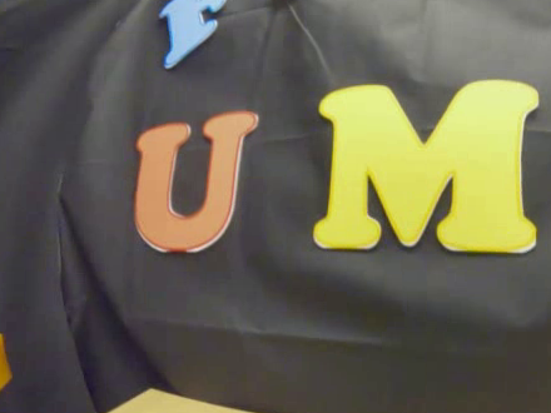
pixel [487, 95] distance to camera: 55 cm
depth to pixel [150, 243]: 80 cm
distance from camera to pixel [357, 122]: 65 cm
depth separation pixel [542, 165] to pixel [198, 253]: 26 cm
pixel [150, 243] → pixel [542, 165] length: 73 cm
